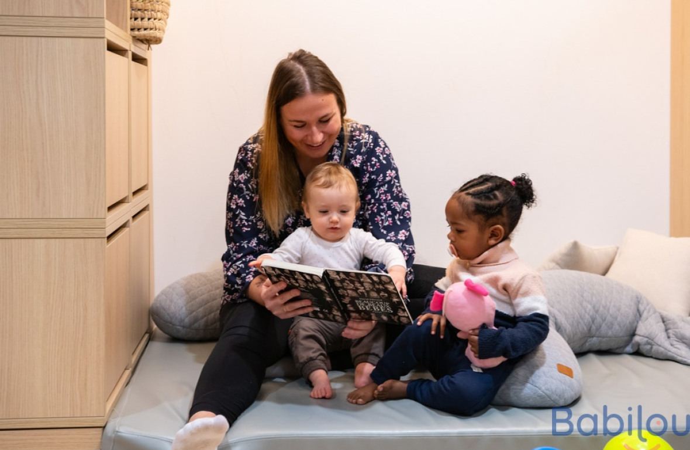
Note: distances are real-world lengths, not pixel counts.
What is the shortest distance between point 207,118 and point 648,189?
1.63 m

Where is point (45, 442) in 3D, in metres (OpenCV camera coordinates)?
(-0.66, 0.48, 1.69)

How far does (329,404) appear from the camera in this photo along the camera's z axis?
1.77 m

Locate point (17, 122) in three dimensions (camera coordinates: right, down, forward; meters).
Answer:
(-0.69, -0.22, 1.61)

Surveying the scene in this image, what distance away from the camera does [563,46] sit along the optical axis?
2.71 meters

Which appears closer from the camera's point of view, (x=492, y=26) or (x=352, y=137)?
(x=352, y=137)

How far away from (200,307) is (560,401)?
109cm

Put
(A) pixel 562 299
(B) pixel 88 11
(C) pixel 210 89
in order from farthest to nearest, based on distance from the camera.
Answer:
1. (C) pixel 210 89
2. (A) pixel 562 299
3. (B) pixel 88 11

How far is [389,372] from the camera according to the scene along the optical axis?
1.84 meters

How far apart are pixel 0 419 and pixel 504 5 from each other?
2.05 meters

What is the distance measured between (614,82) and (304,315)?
1.54 metres

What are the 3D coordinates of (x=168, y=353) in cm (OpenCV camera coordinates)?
(-51, 37, 219)

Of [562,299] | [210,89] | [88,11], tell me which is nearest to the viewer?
[88,11]

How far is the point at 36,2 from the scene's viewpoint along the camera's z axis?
62.6 inches

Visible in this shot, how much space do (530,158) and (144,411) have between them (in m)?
1.66

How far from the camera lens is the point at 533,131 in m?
2.74

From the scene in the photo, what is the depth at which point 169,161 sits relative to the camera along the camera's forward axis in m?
2.60

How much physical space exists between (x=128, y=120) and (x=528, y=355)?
1209 mm

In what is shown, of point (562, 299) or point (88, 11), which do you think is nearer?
point (88, 11)

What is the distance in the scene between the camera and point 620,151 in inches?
110

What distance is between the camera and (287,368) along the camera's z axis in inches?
79.3

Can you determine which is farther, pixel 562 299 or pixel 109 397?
pixel 562 299

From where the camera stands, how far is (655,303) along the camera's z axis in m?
2.39
